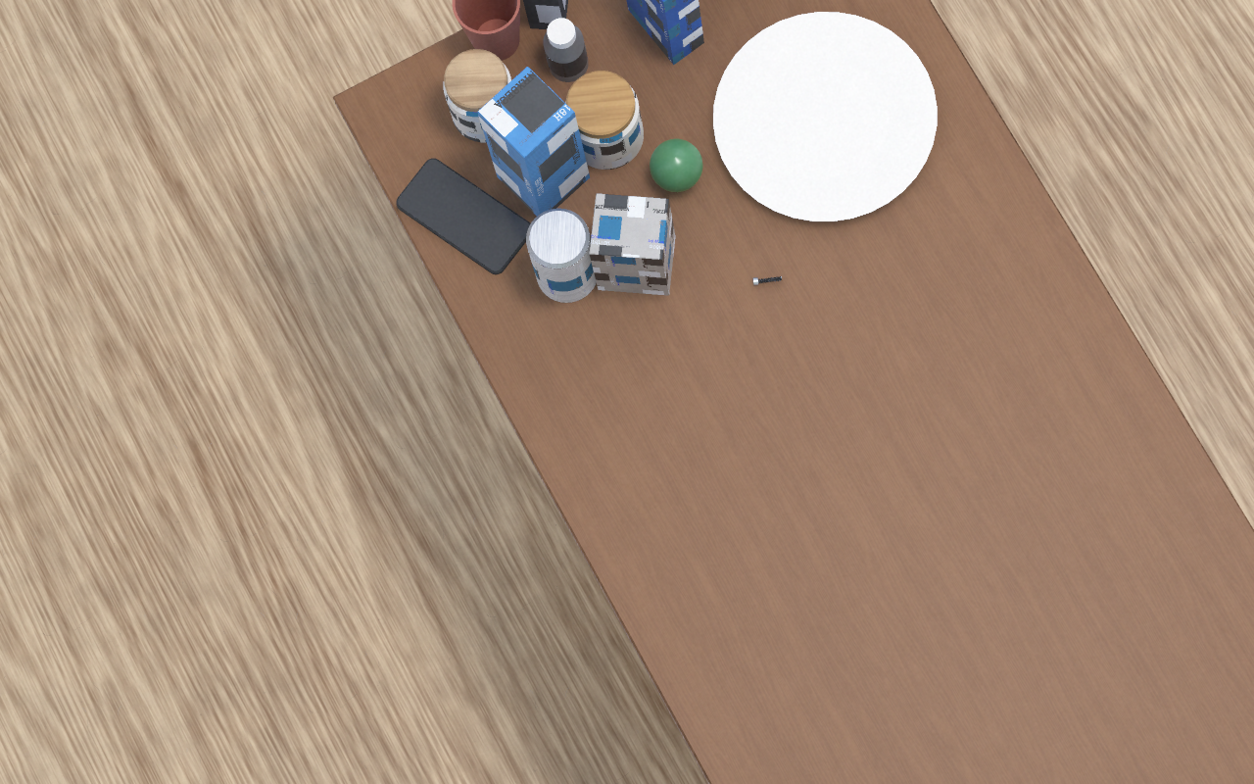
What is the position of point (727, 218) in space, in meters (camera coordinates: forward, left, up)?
(3.944, -0.107, 0.185)

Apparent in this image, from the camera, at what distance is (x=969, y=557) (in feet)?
12.532

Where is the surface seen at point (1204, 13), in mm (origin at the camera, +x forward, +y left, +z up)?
(4627, -722, 473)

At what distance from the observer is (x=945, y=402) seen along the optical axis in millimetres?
3869

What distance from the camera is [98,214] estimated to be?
4.655 m

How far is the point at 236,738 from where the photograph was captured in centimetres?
445.0

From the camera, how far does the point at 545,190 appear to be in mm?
3891

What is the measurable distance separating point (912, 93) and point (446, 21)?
0.926 metres

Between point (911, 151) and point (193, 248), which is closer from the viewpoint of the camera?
point (911, 151)

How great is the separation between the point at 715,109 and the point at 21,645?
3.819 ft

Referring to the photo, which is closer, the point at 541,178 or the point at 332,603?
the point at 541,178

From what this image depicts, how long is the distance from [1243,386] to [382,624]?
108.2 cm

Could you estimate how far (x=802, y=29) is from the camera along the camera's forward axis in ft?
13.073

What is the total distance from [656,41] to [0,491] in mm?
1103

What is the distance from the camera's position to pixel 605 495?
386.6cm

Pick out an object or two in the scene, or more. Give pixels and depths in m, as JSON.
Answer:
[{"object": "plate", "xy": [825, 117], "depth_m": 3.964}, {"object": "box", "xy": [534, 142], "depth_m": 3.772}]

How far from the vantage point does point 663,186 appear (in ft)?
12.877

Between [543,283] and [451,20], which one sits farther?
[451,20]
